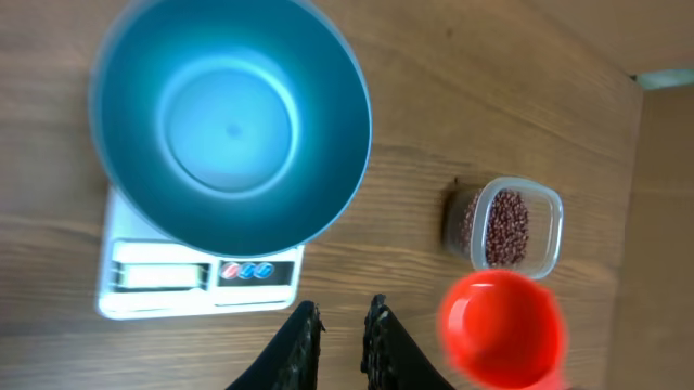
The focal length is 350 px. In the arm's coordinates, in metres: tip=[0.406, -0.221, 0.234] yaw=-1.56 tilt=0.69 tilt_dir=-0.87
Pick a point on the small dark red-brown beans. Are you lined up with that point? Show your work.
Small dark red-brown beans: at (506, 225)
Where the gripper would land if lowered straight down: (220, 242)
Offset right in the image ≈ 0.355 m
Offset up in the image ≈ -0.016 m, ignoring height (the point only appears above the landing spot because of the viewpoint)
Image right, in the arm's axes = (cos(yaw), sin(yaw)) = (cos(-1.56), sin(-1.56)) = (0.011, -1.000)
Image up, in the arm's axes = (-sin(yaw), cos(yaw)) = (1.000, 0.011)
Move = offset right * image right + offset up * image up = 0.355 * (0.011, -1.000) + (-0.016) * (1.000, 0.011) = (-0.012, -0.355) m
New position = tip + move = (0.406, -0.221) + (-0.012, -0.355) = (0.394, -0.576) m
Distance to move = sqrt((-0.012)^2 + (-0.355)^2) = 0.355 m
Lined up (within 0.02 m)? 0.355 >= 0.02, so no
